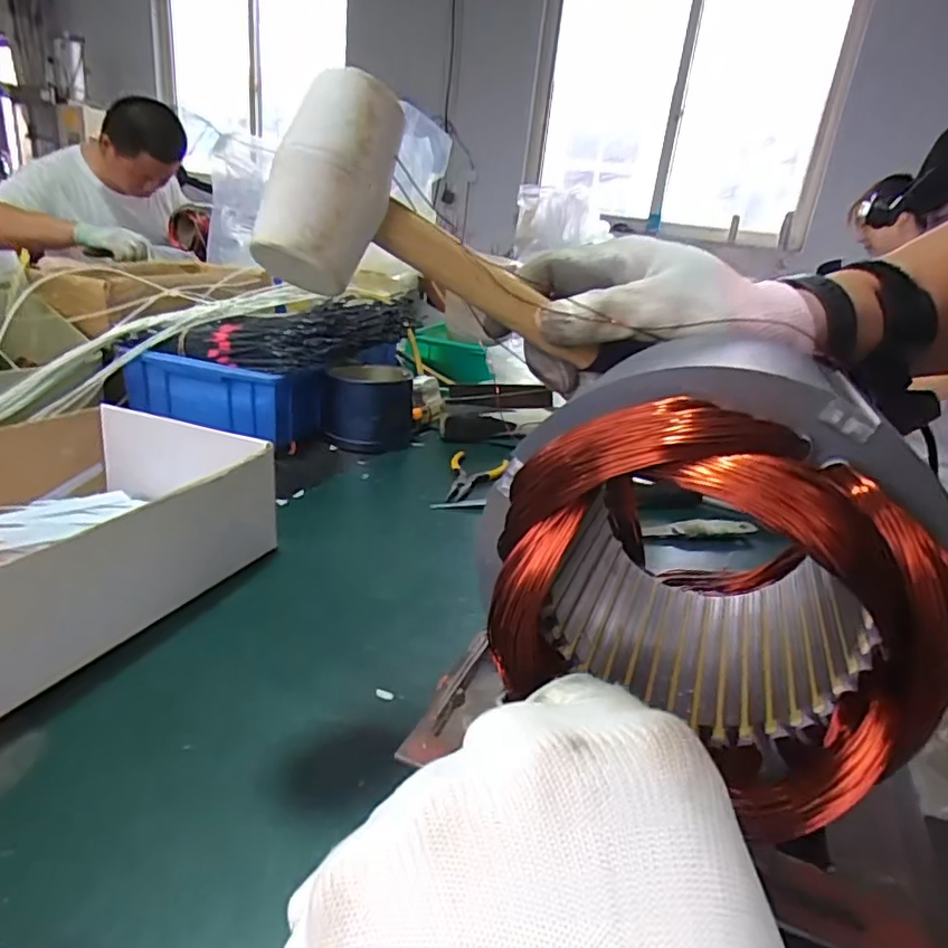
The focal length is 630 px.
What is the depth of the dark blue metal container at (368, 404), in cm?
70.0
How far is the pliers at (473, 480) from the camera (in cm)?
62.5
